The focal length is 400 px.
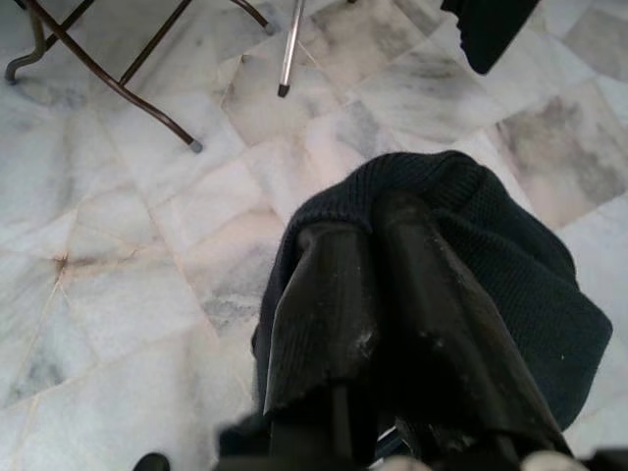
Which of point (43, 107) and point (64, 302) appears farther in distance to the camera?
point (43, 107)

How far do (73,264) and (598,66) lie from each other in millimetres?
1395

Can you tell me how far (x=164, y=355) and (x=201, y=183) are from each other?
390 mm

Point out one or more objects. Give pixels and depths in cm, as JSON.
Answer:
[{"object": "cloth", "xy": [470, 225], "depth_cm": 9.7}]

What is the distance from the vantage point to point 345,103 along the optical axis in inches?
40.02

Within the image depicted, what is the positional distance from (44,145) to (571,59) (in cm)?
139.4

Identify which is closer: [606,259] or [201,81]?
[606,259]

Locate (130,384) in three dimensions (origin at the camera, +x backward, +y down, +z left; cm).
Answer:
(-75.4, 29.6, 35.4)

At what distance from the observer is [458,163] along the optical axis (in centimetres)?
10.4

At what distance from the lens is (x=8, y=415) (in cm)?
72.8

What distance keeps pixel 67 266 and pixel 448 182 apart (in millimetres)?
951

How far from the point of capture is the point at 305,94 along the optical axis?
1033mm

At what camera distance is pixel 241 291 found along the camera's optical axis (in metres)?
0.822

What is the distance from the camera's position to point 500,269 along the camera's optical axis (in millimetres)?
98

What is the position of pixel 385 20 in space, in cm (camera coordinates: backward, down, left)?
(-114.8, -61.3, -20.5)

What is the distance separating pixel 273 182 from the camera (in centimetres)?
92.7

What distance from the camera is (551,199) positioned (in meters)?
0.891
